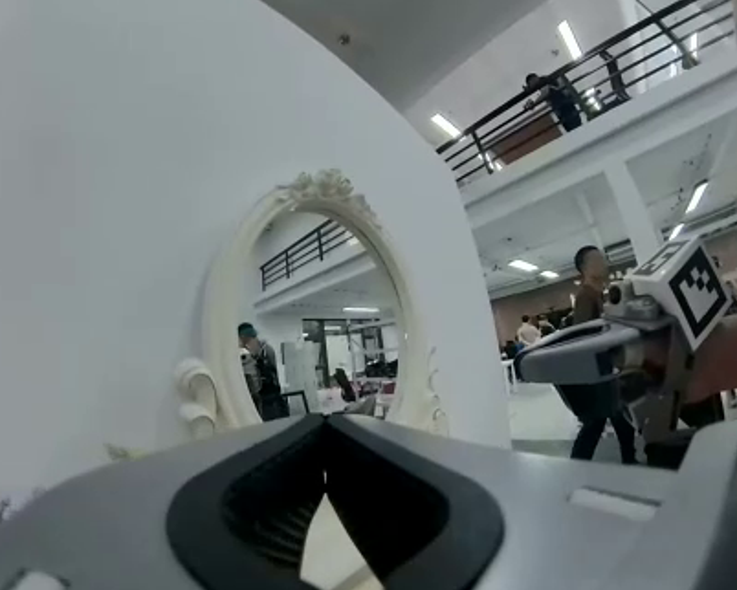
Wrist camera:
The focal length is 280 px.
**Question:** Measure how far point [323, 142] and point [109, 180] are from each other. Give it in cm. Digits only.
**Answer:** 59.6

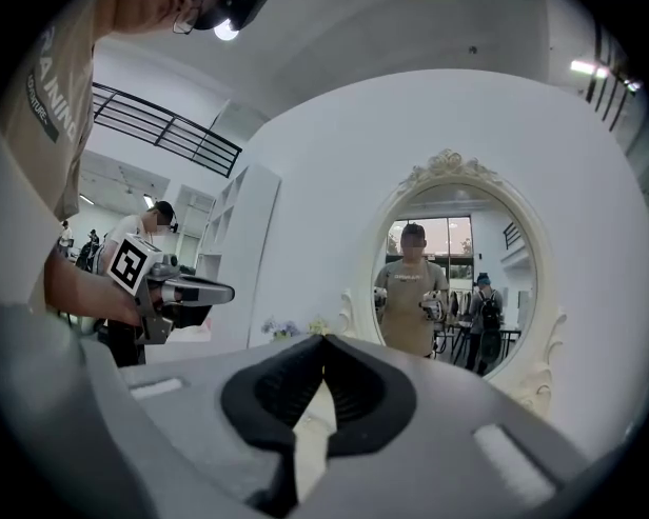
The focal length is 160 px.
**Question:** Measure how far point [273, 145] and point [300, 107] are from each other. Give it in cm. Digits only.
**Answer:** 60.0

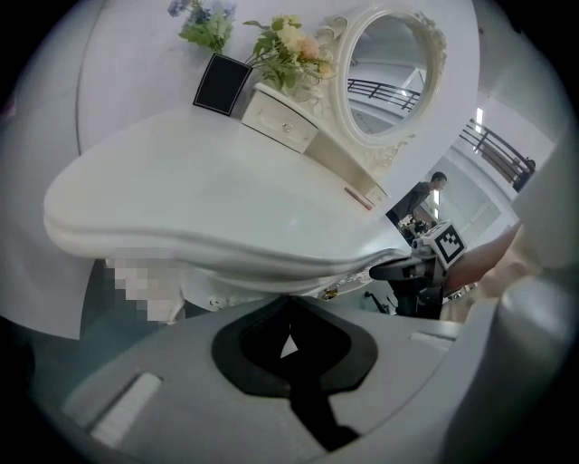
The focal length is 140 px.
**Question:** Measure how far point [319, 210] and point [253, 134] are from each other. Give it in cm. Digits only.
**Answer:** 20.8

